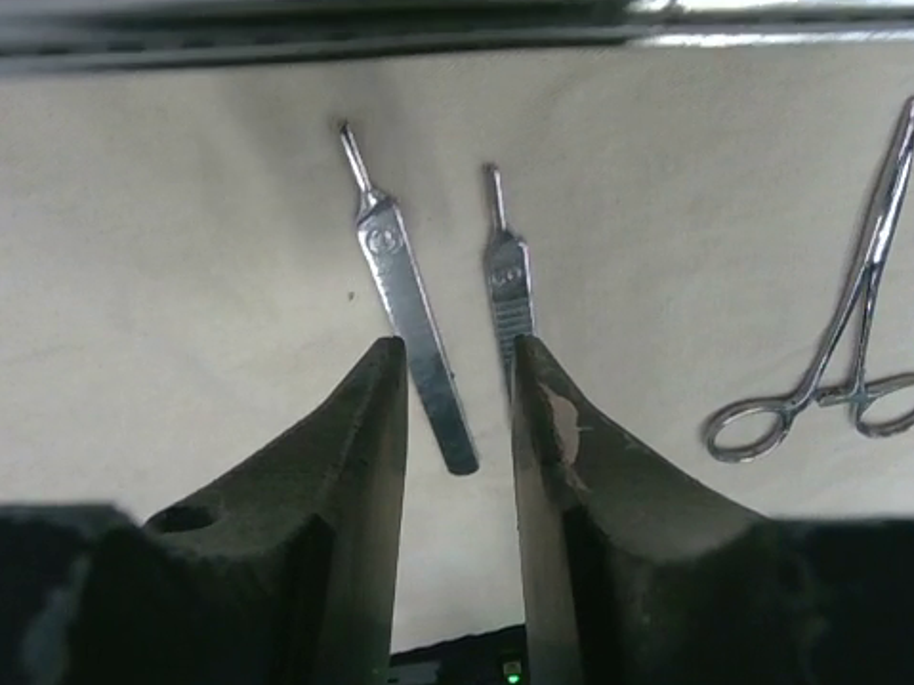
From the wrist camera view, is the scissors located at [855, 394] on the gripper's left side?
nope
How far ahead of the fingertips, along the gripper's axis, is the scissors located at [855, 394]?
0.030 m
